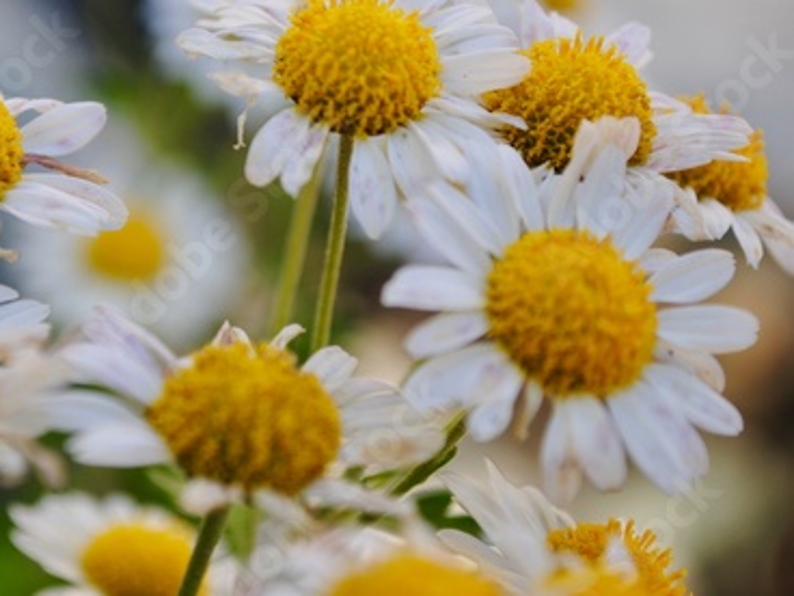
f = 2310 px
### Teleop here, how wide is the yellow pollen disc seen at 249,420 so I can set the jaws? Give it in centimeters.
Maybe 1.5 centimeters.

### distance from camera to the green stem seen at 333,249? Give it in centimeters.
The green stem seen at 333,249 sits about 20.9 centimeters away.

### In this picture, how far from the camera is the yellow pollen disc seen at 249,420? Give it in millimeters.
Roughly 182 millimeters from the viewpoint.

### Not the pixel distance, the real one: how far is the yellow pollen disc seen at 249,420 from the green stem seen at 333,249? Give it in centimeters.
It comes to 3.1 centimeters.

